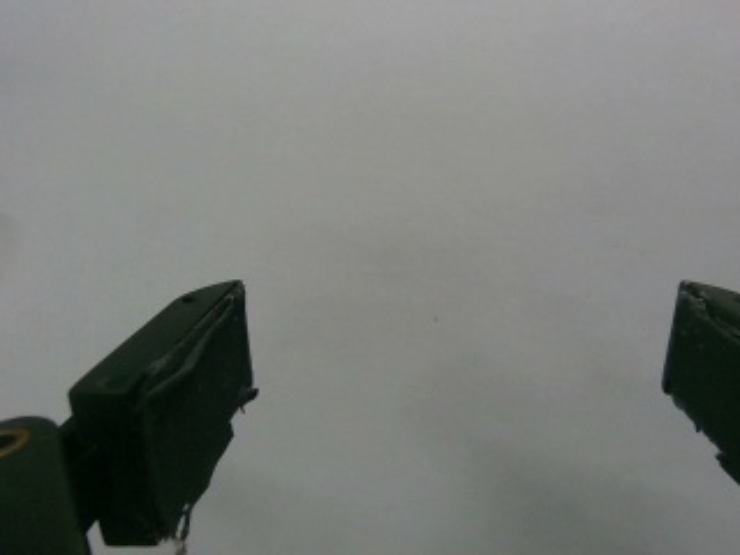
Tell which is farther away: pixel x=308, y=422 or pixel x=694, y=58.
pixel x=694, y=58
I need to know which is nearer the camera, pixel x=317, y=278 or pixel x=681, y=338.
pixel x=681, y=338
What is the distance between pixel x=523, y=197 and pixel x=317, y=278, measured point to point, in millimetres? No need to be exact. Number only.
87
